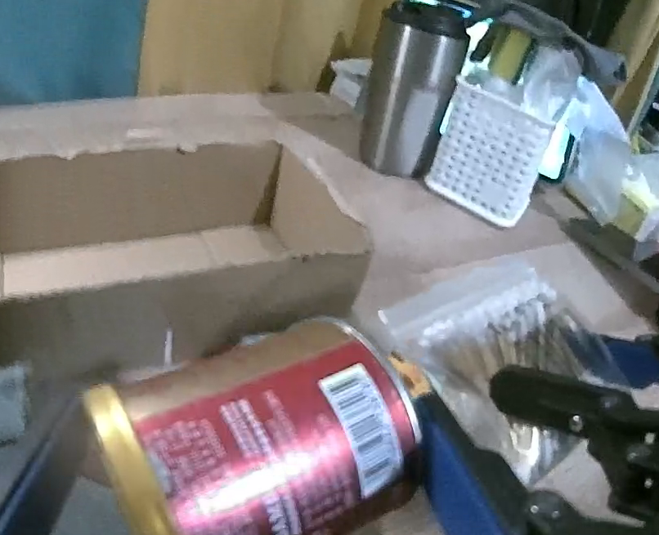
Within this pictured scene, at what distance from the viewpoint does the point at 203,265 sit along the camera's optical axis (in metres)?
0.317

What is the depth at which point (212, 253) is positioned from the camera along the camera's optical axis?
12.89 inches

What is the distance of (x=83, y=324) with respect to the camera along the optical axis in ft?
0.648

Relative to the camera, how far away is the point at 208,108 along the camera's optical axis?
527 millimetres

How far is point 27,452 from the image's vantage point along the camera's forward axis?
0.246ft

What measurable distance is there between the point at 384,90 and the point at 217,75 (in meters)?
0.218

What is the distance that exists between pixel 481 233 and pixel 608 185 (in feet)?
0.505

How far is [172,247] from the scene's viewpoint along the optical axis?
0.320m

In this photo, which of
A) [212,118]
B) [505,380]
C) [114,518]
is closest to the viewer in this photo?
[114,518]

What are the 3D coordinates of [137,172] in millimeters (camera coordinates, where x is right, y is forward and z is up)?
(-118, 290, 60)

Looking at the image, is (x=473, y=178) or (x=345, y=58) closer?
(x=473, y=178)

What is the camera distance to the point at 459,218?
456 mm

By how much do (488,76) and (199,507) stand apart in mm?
449

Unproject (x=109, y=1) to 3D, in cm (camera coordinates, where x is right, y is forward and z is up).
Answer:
(-21.4, 42.3, 27.7)

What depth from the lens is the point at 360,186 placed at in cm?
45.8

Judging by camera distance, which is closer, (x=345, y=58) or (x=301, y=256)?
(x=301, y=256)

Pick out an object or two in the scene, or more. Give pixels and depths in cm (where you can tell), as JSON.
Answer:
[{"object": "can", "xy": [259, 465], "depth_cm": 8.0}, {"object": "box", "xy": [116, 275]}]

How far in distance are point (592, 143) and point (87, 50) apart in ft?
1.739
